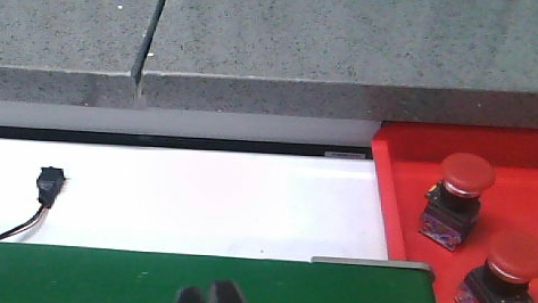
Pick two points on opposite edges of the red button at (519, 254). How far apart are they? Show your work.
Actual size ≈ 3.6 cm
Endpoints: (519, 231), (519, 283)
Size in the image = 283 - 231 = 52 px
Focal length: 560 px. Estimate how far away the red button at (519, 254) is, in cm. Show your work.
Distance = focal length · actual size / size in the image = 560 · 3.6 / 52 = 38.8 cm
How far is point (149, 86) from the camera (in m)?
0.493
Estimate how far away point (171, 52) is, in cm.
50.5
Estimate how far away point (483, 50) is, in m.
0.490
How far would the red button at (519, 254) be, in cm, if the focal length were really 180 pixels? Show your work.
Distance = focal length · actual size / size in the image = 180 · 3.6 / 52 = 12.5 cm
